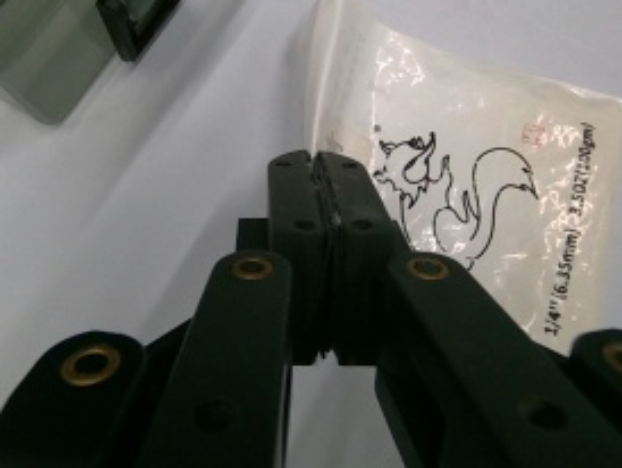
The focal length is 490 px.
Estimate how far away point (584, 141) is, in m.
0.126
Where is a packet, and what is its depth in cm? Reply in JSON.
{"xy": [486, 144], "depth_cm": 12.2}
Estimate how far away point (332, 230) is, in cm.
8.2
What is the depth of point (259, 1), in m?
0.134
